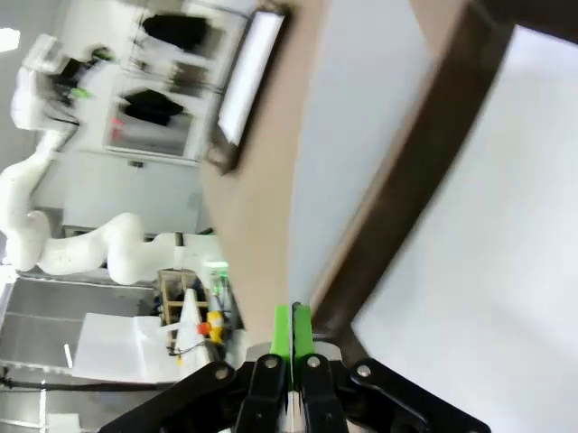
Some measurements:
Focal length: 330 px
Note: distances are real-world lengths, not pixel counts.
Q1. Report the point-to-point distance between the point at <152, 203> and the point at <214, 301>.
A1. ~4009 mm

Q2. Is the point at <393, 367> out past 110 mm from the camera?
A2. yes

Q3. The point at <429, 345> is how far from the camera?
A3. ~223 mm

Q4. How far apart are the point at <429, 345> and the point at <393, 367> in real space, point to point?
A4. ~45 mm

